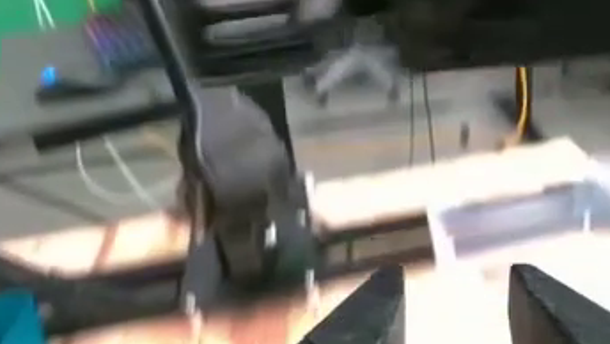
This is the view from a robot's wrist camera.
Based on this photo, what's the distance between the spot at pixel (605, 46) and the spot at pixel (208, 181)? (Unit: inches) 16.5 inches
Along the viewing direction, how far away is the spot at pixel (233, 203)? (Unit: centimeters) 50.3 centimeters
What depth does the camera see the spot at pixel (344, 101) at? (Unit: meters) 3.241 meters
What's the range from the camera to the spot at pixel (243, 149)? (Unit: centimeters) 50.4 centimeters
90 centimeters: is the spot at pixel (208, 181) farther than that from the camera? no
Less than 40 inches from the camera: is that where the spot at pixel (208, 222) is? yes
